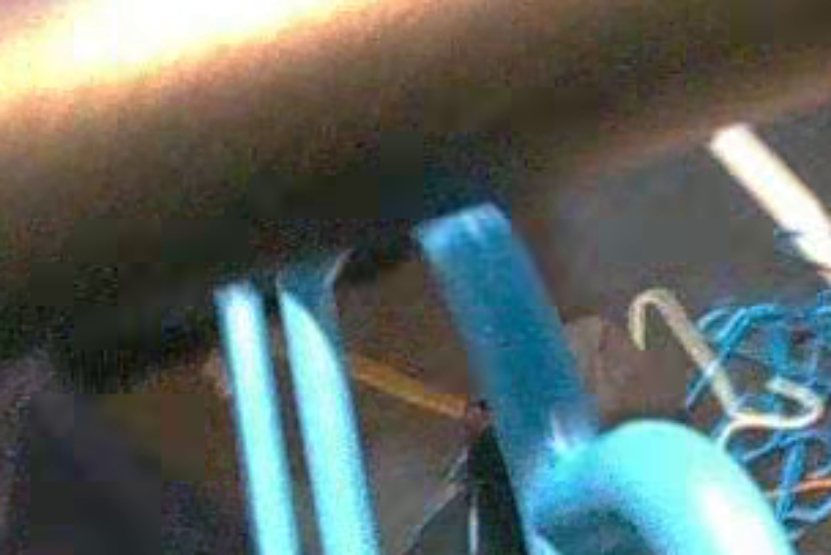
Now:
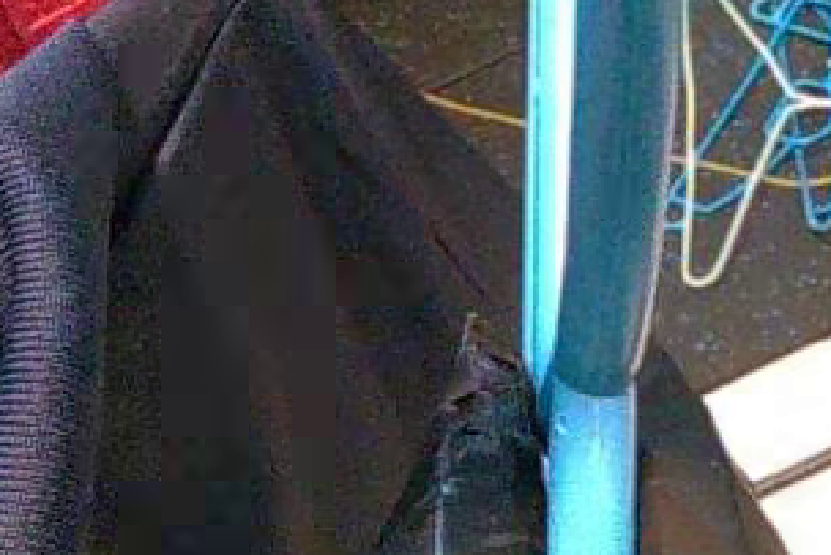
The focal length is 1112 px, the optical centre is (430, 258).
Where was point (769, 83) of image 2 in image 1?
[713, 399]
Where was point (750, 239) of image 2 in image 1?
hidden
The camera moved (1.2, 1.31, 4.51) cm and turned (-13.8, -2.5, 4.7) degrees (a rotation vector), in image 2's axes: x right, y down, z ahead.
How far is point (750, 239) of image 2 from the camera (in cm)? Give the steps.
Same point in image 1: hidden, so can't triangulate
Estimated depth ≈ 98.7 cm
